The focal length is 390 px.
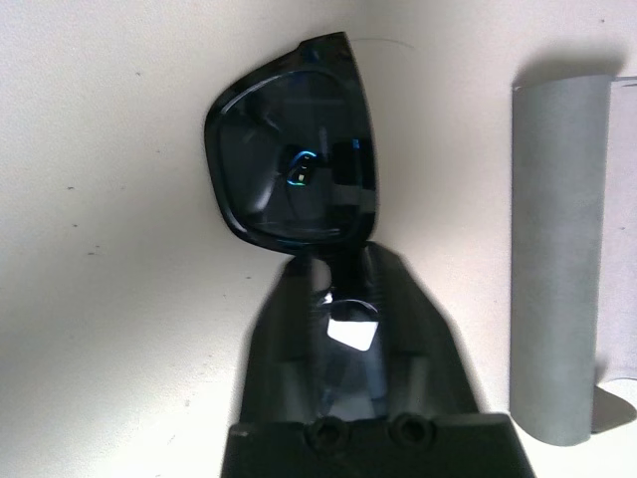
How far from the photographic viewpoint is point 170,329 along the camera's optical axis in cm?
13.3

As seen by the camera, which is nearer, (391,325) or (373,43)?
(391,325)

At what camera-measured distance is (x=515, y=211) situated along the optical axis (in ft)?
0.532

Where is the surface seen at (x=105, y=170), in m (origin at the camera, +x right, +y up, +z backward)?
(-0.065, 0.021, -0.121)

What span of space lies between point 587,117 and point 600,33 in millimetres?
45

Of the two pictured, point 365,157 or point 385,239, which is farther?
point 385,239

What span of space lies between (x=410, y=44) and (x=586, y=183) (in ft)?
0.287

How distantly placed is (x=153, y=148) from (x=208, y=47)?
0.037 meters

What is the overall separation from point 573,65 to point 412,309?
0.137 meters

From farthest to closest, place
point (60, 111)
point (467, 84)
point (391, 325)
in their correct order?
point (467, 84), point (60, 111), point (391, 325)

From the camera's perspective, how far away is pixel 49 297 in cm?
12.1

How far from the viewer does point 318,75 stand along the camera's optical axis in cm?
11.7

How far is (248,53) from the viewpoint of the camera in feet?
0.415

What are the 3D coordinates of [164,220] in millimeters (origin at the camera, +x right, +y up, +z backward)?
(-49, 6, -127)

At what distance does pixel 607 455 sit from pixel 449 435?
0.211 metres

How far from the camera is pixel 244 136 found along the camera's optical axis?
0.129 meters

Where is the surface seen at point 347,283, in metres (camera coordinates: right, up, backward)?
(0.011, -0.014, -0.123)

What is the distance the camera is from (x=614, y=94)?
0.163m

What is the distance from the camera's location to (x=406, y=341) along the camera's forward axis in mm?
87

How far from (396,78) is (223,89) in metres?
0.062

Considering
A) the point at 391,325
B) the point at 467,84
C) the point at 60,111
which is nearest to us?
the point at 391,325

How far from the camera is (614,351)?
189 mm

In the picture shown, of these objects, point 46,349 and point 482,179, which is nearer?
point 46,349
